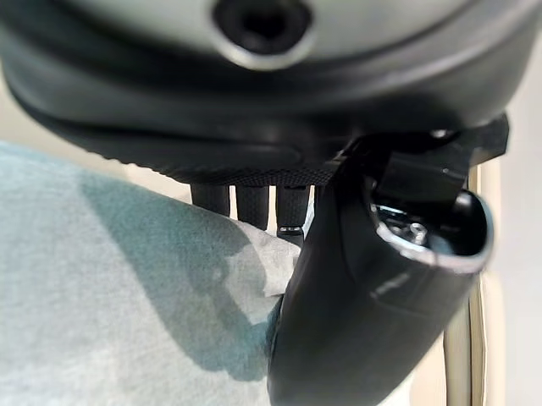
So how far away from us is the spot at (413, 30) in this picture, in centimetres? It's roughly 4.2cm from the lens.
So how far away from us is the spot at (179, 205) in this picture, in centimetres? It's roughly 9.5cm from the lens.
So how far away from us is the spot at (186, 233) in this picture, in centimetres? It's roughly 9.4cm from the lens.
So how far away from us is the spot at (102, 274) in this picture, in centimetres? It's roughly 7.7cm from the lens.
